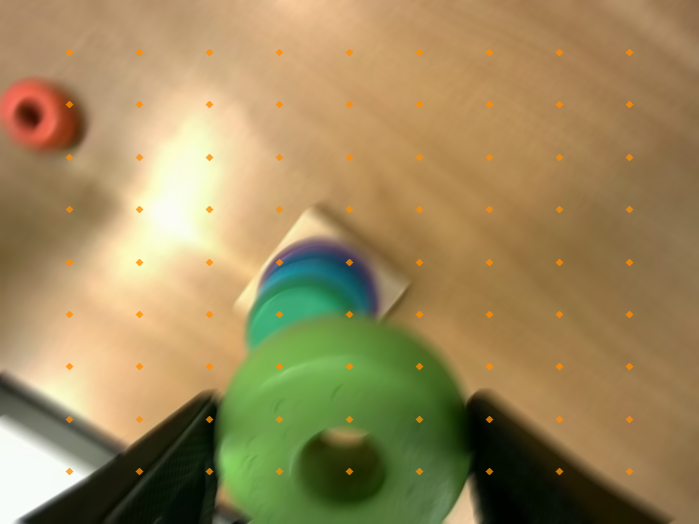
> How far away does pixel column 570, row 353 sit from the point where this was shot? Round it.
0.31 m
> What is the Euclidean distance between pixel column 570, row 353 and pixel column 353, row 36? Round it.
0.27 m
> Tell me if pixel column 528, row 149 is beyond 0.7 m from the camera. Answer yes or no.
No
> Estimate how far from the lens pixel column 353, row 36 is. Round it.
0.27 m
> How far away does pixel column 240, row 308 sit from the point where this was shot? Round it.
0.29 m
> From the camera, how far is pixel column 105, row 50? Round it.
0.28 m
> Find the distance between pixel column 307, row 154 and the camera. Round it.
0.28 m
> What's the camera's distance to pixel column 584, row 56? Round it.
0.26 m
